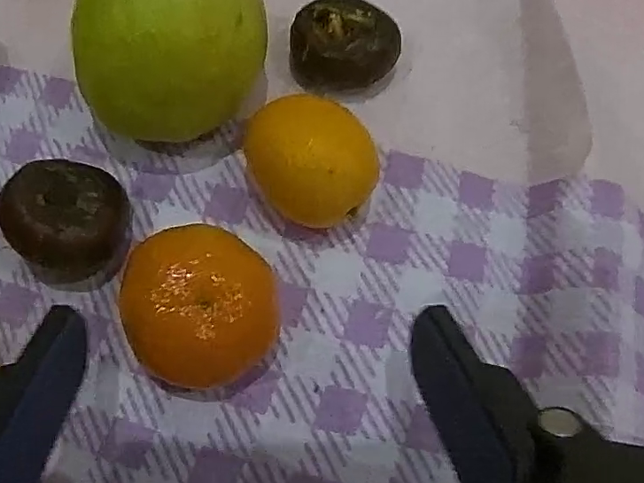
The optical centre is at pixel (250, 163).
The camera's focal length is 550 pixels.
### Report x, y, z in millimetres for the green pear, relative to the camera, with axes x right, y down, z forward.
(-20, -39, 136)

